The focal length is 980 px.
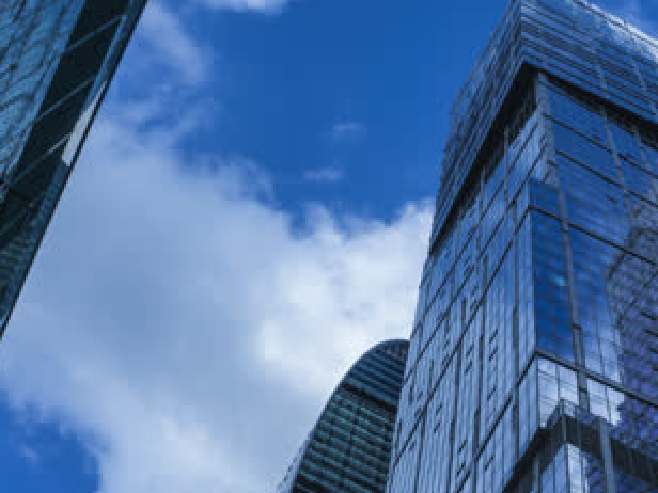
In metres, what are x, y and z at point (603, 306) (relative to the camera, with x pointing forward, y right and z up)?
(77.67, 22.34, -4.89)

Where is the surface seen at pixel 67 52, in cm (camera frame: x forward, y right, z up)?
(2176, -562, 419)

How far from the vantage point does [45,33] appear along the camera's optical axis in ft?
62.4

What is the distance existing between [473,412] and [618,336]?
13092mm

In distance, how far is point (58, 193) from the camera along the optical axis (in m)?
32.4

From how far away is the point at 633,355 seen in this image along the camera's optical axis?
7283 centimetres

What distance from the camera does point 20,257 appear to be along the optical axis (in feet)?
99.1

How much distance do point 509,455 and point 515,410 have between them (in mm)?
3825

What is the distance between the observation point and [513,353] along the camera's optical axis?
72.4 metres

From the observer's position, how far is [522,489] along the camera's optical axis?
59.1 m

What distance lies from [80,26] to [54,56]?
115 centimetres

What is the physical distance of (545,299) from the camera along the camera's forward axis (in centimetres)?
7485

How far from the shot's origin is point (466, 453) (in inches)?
2916

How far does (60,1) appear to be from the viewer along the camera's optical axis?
61.3 ft

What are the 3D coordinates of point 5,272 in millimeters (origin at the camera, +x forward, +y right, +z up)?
(28678, -9234, -776)

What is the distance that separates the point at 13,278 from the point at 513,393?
143 feet
